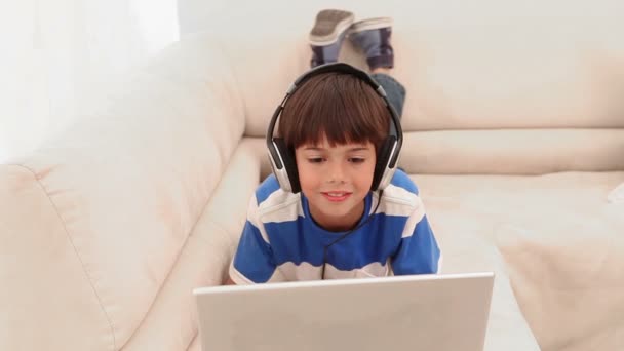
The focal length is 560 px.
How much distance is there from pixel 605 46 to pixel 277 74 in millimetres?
1009

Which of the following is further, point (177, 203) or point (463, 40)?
point (463, 40)

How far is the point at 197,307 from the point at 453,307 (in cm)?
30

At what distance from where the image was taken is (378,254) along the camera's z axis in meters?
1.15

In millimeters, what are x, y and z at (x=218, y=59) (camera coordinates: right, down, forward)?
(-279, -346, 1672)

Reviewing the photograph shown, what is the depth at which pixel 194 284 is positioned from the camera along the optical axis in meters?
1.10

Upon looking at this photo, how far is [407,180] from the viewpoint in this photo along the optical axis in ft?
3.88

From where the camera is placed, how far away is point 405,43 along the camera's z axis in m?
1.78

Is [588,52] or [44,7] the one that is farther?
[588,52]

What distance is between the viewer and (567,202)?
1610 mm

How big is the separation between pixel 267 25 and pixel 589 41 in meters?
1.10

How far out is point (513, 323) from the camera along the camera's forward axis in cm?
115

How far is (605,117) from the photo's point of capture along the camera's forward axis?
177 cm

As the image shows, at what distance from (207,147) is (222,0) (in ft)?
2.94

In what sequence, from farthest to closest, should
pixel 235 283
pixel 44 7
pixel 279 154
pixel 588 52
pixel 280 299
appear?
pixel 588 52
pixel 44 7
pixel 235 283
pixel 279 154
pixel 280 299

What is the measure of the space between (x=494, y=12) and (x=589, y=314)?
1.13 metres

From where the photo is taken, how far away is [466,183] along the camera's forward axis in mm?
1751

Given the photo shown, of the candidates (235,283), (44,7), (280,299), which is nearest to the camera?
(280,299)

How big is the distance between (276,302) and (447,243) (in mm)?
863

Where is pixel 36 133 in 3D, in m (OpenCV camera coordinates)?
(-0.68, -0.10, 1.39)

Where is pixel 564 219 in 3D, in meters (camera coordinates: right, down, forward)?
(0.68, 0.12, 1.52)

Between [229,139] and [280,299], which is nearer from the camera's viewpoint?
[280,299]

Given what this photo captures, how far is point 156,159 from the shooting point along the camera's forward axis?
1.12m
